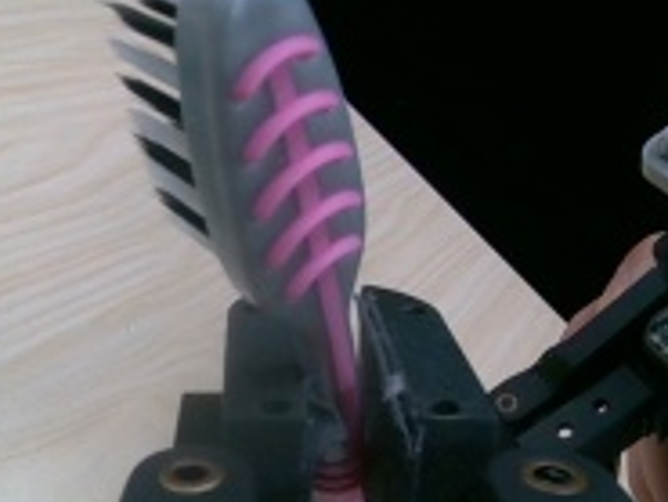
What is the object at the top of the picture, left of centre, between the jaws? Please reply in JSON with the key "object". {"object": "grey and pink brush head with black and pale bristles"}
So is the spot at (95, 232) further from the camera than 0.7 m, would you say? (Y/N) N.
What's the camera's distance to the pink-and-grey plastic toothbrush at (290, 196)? 0.091 m.
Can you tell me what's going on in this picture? A black gripper is holding a grey and pink brush with black and pale bristles above a light wood-grain surface, with part of a hand visible at the right.
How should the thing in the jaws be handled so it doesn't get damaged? Grip it firmly by the narrow neck or handle and keep the bristles from being pressed or bent.
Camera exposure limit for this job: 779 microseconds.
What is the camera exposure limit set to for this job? 779 microseconds
